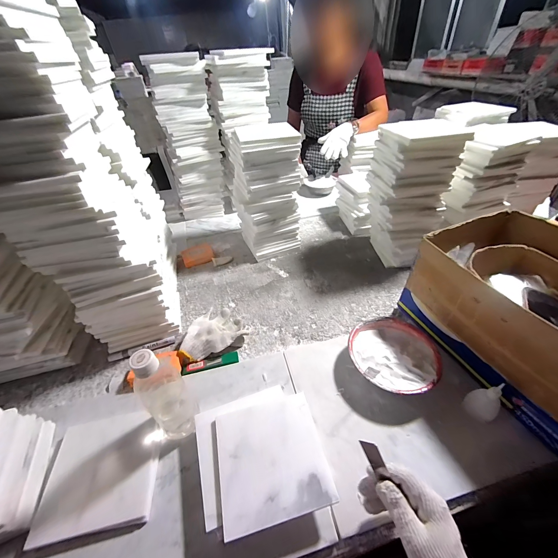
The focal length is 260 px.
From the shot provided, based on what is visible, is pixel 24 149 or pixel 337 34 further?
pixel 337 34

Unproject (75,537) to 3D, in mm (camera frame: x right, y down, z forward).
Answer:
(-275, 350, 358)

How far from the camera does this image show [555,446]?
40.7cm

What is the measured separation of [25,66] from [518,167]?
3.226 feet

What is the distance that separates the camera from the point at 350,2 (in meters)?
1.059

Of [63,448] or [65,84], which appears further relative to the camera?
[63,448]

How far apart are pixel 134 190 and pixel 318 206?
0.717 metres

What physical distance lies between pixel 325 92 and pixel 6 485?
1.603 m

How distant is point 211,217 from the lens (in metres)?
1.064

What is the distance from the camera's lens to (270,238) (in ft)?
2.739

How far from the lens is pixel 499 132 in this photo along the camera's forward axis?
2.528ft

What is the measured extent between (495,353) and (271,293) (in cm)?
49.1

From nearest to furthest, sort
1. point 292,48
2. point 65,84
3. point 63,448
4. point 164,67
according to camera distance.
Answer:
point 65,84 < point 63,448 < point 164,67 < point 292,48

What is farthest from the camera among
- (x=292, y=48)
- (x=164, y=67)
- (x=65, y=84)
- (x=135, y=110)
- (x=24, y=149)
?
(x=135, y=110)

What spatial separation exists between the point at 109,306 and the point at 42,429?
0.229 meters

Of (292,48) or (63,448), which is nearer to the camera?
(63,448)

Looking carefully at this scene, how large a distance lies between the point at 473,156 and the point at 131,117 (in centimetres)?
177.8

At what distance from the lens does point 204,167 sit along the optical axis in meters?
0.922

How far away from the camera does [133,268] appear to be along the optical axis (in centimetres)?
48.2

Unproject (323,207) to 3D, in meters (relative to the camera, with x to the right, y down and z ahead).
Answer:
(0.180, -0.290, 1.076)

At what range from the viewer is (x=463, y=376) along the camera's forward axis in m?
0.518

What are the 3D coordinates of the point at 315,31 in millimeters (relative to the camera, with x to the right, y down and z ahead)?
(163, -1116, 1195)

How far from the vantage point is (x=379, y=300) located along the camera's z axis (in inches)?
27.49
